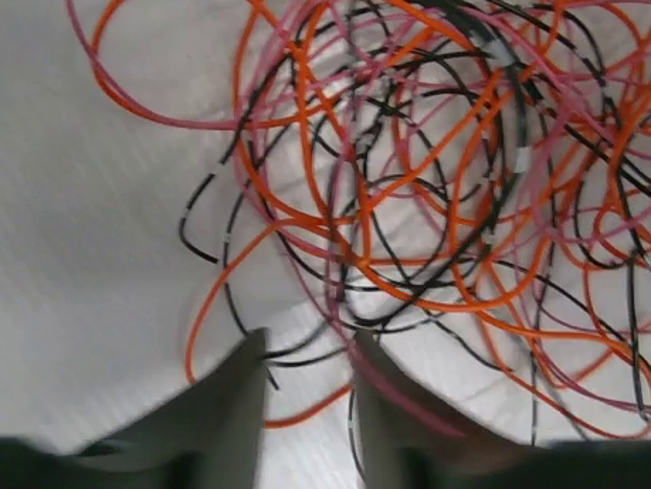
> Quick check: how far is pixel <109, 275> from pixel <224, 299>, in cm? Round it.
3
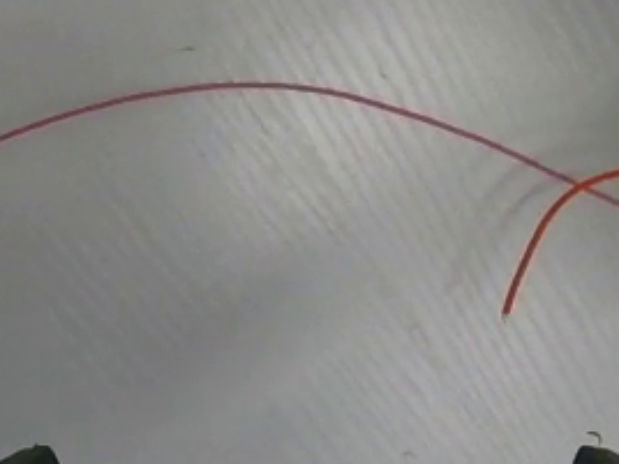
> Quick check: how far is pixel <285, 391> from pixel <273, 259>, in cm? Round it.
3
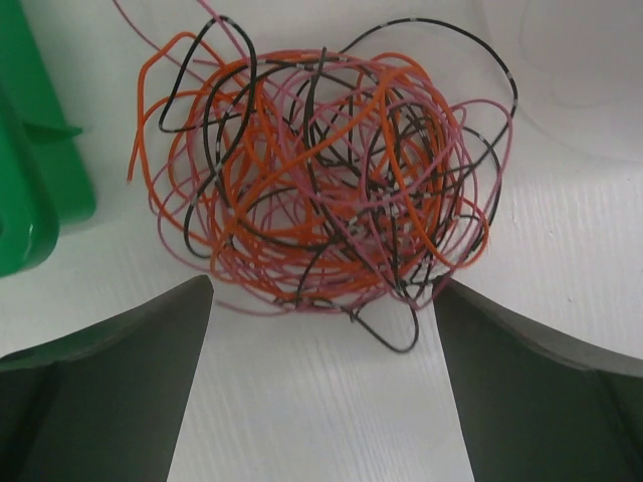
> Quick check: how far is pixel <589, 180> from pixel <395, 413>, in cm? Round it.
15
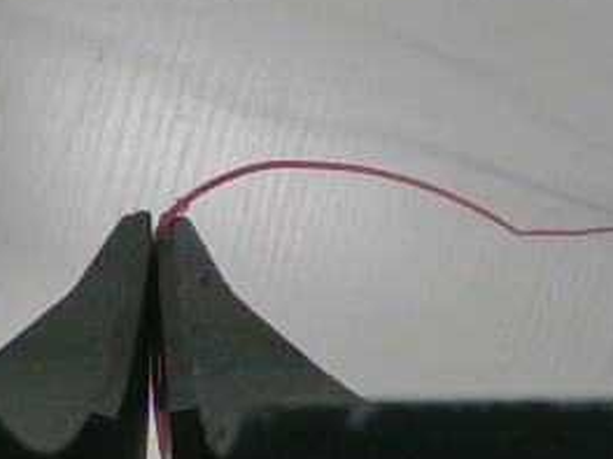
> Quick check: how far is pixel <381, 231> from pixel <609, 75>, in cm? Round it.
11
